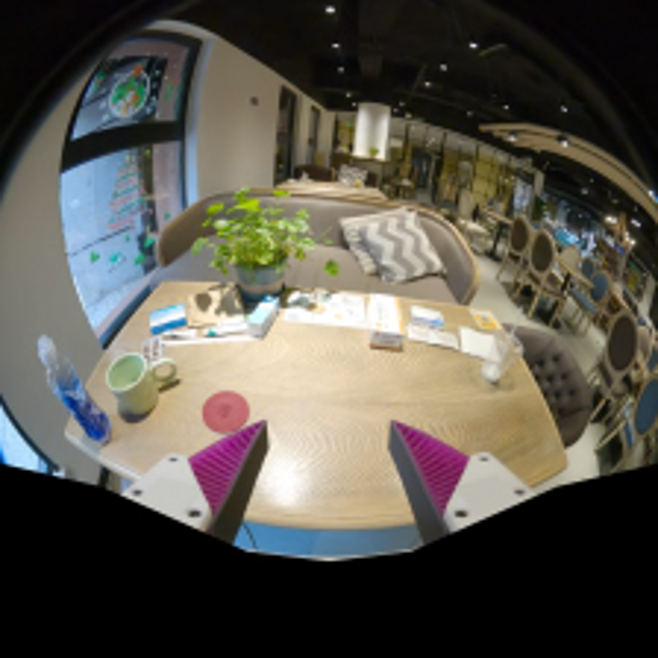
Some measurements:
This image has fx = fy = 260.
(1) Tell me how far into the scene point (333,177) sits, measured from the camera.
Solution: 3525 mm
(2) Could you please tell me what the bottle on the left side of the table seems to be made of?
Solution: Clear plastic
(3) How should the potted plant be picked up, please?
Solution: By the pot, keeping it upright
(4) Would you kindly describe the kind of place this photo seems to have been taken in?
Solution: It looks like a café or restaurant with many chairs and a cushioned sofa.
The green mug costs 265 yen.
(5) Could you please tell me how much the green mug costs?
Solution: 265 yen
